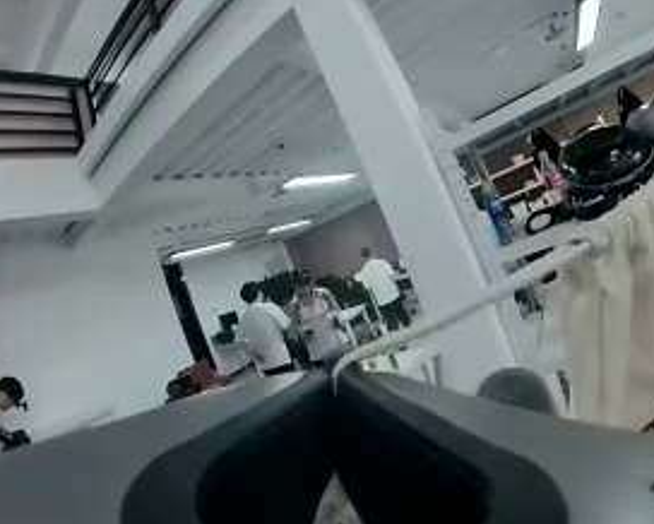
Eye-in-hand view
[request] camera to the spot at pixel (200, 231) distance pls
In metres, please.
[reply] 5.42
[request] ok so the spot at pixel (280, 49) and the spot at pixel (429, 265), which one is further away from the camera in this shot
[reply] spot at pixel (280, 49)
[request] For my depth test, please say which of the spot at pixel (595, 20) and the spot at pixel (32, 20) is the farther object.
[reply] spot at pixel (32, 20)
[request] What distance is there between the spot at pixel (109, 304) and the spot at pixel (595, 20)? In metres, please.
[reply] 5.19
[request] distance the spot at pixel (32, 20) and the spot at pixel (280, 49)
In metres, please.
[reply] 4.48
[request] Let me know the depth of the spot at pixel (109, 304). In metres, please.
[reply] 3.59
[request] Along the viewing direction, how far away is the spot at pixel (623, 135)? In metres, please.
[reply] 0.94
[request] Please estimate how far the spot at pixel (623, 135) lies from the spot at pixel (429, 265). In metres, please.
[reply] 0.79
